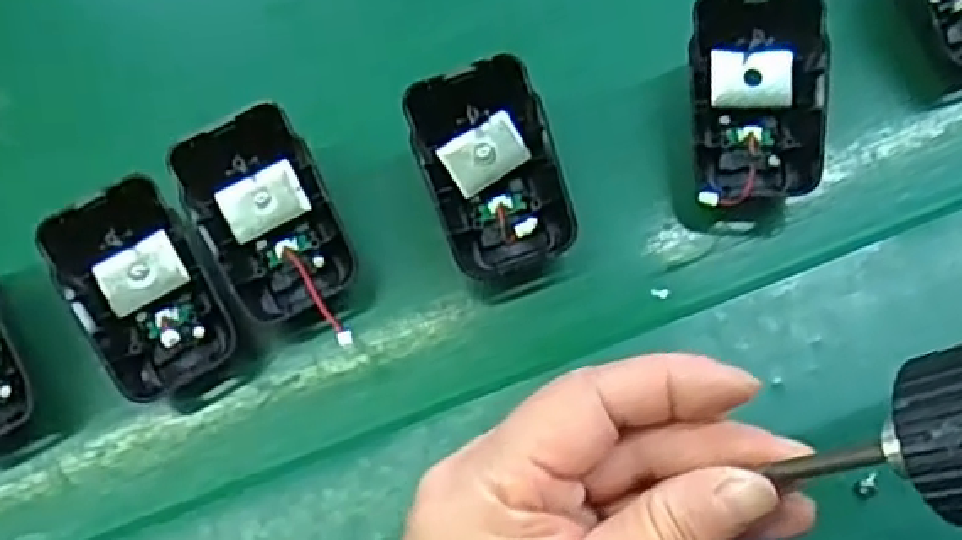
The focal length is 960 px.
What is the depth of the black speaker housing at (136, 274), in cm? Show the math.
Endpoints: (90, 199), (189, 384)
Real size: about 7.2 cm
Size in pixels = sqrt((189 - 90)^2 + (384 - 199)^2) = 210 px
Depth = focal length * real size / size in pixels = 960 * 7.2 / 210 = 32.9 cm
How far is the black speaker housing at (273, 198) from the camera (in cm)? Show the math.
Endpoints: (218, 124), (310, 308)
Real size: about 7.0 cm
Size in pixels = sqrt((310 - 218)^2 + (308 - 124)^2) = 206 px
Depth = focal length * real size / size in pixels = 960 * 7.0 / 206 = 32.6 cm
